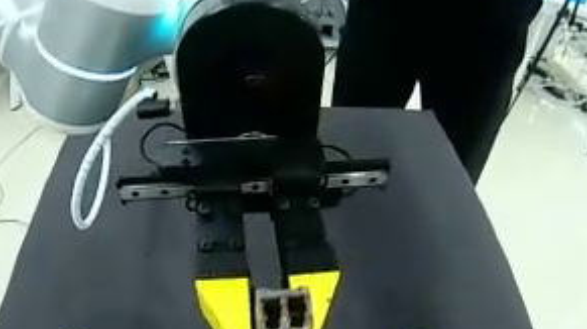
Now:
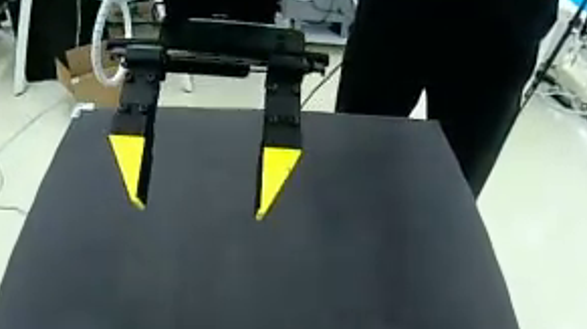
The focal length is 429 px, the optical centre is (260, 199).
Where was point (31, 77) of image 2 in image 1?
hidden
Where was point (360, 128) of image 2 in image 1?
[359, 120]
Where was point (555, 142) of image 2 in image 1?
[550, 133]
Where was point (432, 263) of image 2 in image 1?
[435, 245]
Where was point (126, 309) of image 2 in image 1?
[135, 303]
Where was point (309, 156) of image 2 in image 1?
hidden
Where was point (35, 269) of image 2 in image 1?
[42, 269]
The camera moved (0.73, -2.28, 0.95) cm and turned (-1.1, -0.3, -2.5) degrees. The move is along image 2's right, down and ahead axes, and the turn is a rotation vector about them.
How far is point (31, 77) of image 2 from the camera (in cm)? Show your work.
Match in image 1: hidden, so can't triangulate
Depth by eye ~ 220.6 cm
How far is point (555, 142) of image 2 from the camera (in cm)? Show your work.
Match in image 1: (550, 133)
Lens distortion: too large to triangulate
Depth by eye ~ 206.3 cm
